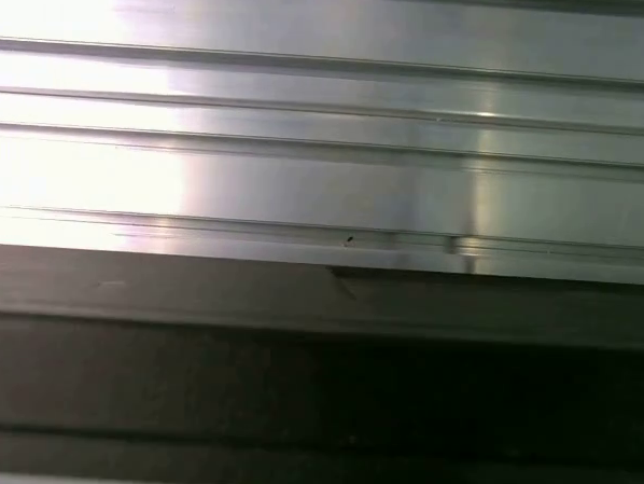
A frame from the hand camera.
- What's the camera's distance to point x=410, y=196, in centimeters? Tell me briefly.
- Along the camera's viewing axis, point x=410, y=196 is 22.0 centimeters out.
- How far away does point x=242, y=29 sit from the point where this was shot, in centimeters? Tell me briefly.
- The range from the camera to point x=242, y=29 is 19.8 centimeters.
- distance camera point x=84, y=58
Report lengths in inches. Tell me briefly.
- Seen from the camera, point x=84, y=58 lies at a depth of 7.8 inches.
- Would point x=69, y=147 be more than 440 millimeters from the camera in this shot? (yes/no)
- no
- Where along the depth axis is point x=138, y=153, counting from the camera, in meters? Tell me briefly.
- The camera is separated from point x=138, y=153 by 0.208 meters.
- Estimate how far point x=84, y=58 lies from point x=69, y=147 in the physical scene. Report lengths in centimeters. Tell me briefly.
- The distance of point x=69, y=147 from point x=84, y=58 is about 4.2 centimeters.
